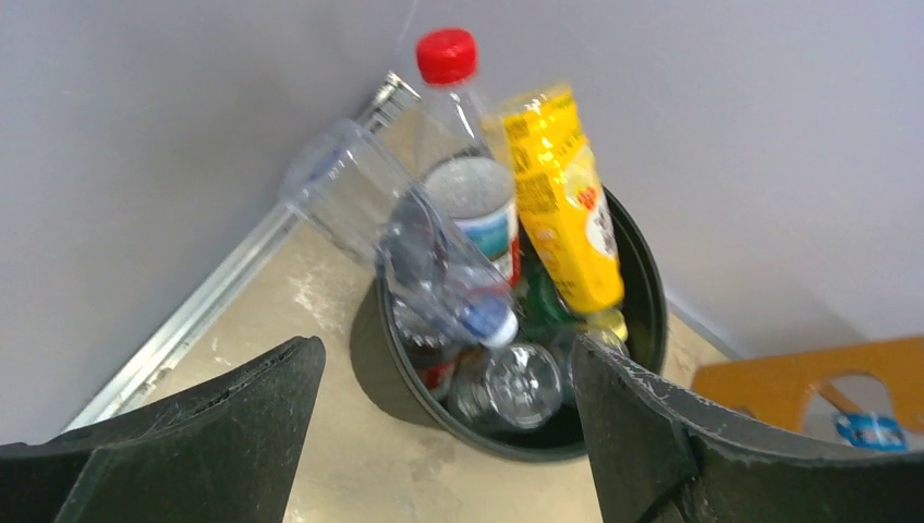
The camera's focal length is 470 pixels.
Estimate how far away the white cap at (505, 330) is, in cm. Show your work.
Physical size ≈ 2.7 cm
Edges: (490, 348), (516, 318)
Size in pixels = √((516 - 490)² + (348 - 318)²) = 40 px
Depth = focal length × physical size / size in pixels = 470 × 2.7 / 40 = 31.7 cm
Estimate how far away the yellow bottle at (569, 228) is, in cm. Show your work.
Physical size ≈ 17.3 cm
Edges: (524, 95), (597, 311)
Size in pixels = √((597 - 524)² + (311 - 95)²) = 228 px
Depth = focal length × physical size / size in pixels = 470 × 17.3 / 228 = 35.7 cm
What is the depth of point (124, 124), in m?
0.264
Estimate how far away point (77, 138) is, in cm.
23.9
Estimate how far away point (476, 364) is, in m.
0.338
